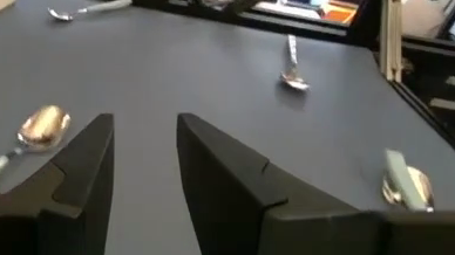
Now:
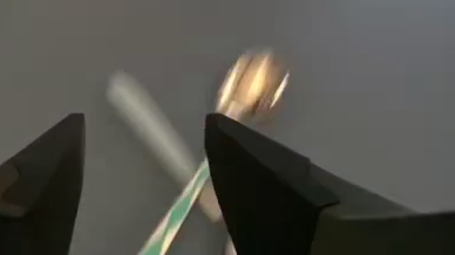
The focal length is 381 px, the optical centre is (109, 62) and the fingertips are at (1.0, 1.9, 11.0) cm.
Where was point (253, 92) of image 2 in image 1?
[40, 128]
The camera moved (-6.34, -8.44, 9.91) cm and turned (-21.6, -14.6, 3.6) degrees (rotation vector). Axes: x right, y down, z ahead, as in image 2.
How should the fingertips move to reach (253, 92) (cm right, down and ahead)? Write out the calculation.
In image 1: (40, 128)
Lens distortion: small
Corrected for the turn = (40, 128) rotated by (21.6, 14.6, -3.6) degrees = (139, -17)
Parallax in x = 139 - 253 = -114 px
Pixels from centre = 139 - 109 = 30 px
Depth = (focal length * move right - pixels from centre * move ahead) / parallax = (381 * (-6.34) - 30 * 9.91) / (-114) = (-2415.54 - 297.3) / (-114) = -2712.84 / (-114) = 23.8 cm
Right of the camera = (x - centre x) * depth / focal length = (253 - 109) * 23.8 / 381 = 9.0 cm
Down from the camera = (y - centre y) * depth / focal length = (92 - 62) * 23.8 / 381 = 1.9 cm
Offset = (right, down, depth) - fingertips = (9.0, 1.9, 23.8) - (1.0, 1.9, 11.0) = (8.0, 0.0, 12.8) cm
Between the fingers? no
